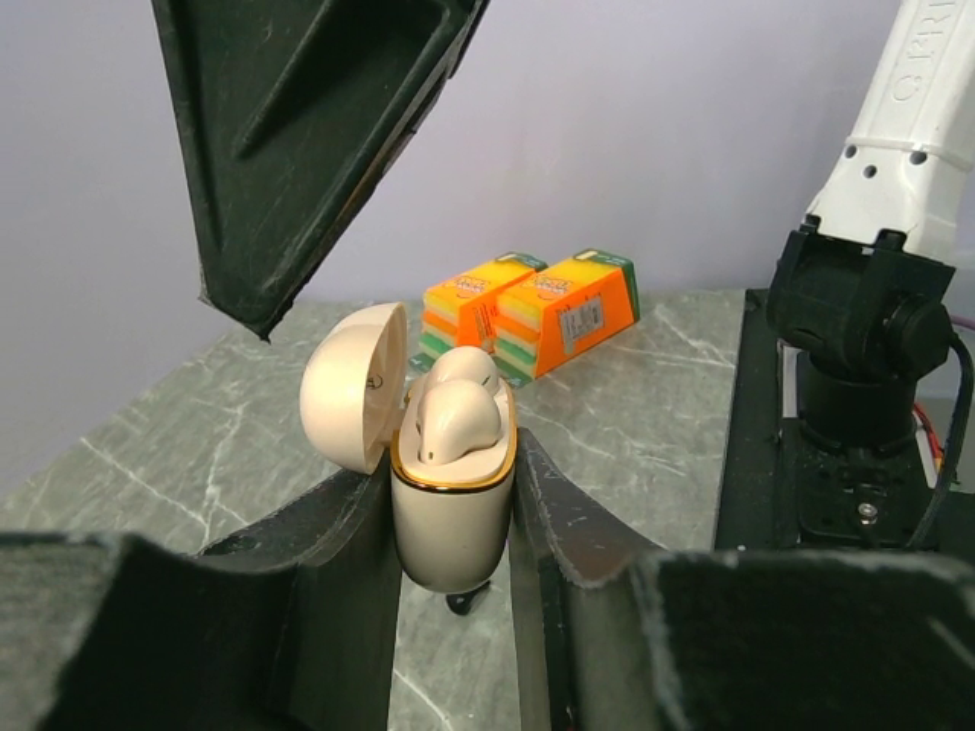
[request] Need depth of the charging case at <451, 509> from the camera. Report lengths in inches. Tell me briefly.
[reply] The charging case at <451, 509> has a depth from the camera of 4 inches.
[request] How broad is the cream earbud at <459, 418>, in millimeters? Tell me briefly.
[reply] The span of the cream earbud at <459, 418> from edge to edge is 15 millimeters.
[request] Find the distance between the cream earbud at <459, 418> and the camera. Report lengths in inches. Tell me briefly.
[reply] In camera coordinates, the cream earbud at <459, 418> has a depth of 4 inches.
